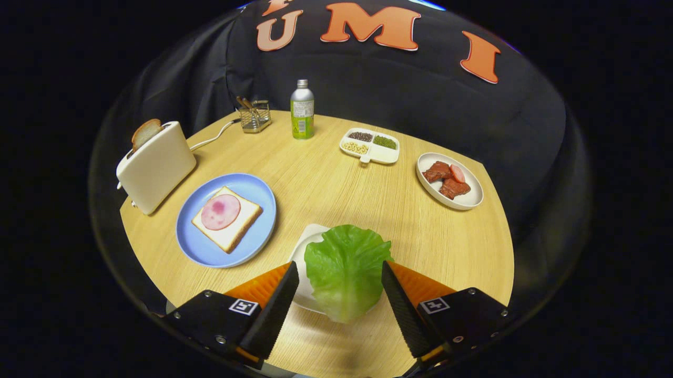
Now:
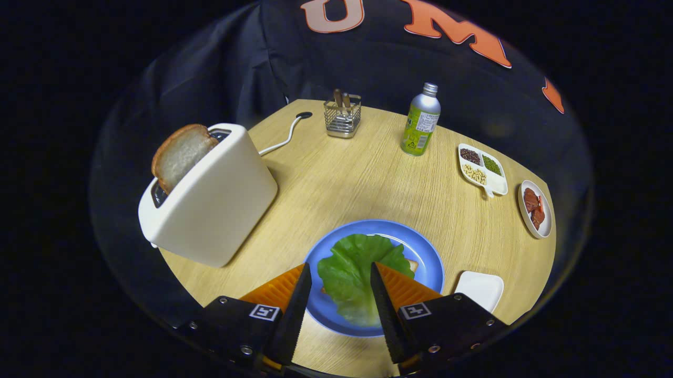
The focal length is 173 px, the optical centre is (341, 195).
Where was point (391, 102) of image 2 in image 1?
hidden
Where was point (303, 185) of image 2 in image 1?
[212, 164]
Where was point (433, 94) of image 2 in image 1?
[304, 87]
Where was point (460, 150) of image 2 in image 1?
[351, 132]
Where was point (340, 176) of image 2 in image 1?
[237, 157]
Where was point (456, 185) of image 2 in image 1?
[331, 157]
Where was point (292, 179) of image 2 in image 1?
[208, 161]
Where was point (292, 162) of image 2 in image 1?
[213, 151]
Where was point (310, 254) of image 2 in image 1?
[192, 197]
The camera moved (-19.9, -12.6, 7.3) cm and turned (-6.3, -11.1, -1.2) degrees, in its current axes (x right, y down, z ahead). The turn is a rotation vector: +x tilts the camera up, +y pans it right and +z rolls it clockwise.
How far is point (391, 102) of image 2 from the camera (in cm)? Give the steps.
In image 1: hidden, so can't triangulate
Estimated depth ≈ 56.7 cm
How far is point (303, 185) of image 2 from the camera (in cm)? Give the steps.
In image 1: (212, 164)
Lens distortion: too large to triangulate
Estimated depth ≈ 35.1 cm
